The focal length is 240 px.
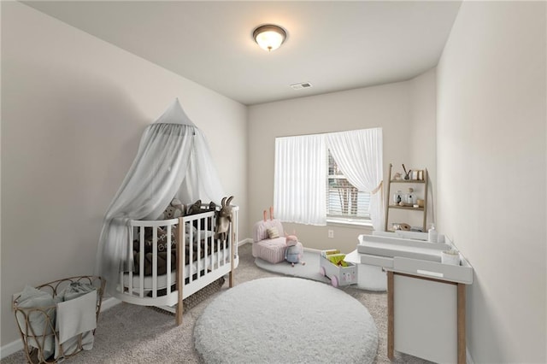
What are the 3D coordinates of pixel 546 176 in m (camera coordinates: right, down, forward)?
(0.97, -0.02, 0.87)

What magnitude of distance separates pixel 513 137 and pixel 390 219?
2.68 meters

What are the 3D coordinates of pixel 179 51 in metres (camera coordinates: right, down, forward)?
(-1.01, -1.40, 2.63)

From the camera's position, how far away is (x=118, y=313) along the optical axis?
235cm

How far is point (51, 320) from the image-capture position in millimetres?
1688

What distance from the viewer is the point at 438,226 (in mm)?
2883

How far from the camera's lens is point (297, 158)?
425 cm

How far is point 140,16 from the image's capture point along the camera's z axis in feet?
6.75

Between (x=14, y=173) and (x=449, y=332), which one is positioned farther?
(x=14, y=173)

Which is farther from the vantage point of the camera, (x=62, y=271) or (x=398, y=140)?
(x=398, y=140)

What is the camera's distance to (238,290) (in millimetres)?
2699

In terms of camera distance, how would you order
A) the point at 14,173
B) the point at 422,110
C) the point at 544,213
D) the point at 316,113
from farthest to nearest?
1. the point at 316,113
2. the point at 422,110
3. the point at 14,173
4. the point at 544,213

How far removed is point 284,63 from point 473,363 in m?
3.14

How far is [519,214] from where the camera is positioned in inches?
41.9

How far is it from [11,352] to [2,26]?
2442 mm

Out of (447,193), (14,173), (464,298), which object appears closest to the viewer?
(464,298)

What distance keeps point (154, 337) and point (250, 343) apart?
0.81 m

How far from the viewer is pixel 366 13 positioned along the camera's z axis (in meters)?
2.01

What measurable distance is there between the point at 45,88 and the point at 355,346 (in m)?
3.22

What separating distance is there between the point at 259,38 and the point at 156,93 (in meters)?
1.50

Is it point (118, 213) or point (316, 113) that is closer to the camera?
point (118, 213)

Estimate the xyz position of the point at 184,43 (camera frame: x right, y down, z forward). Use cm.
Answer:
(-90, -140, 246)

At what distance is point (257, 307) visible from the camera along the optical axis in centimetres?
237
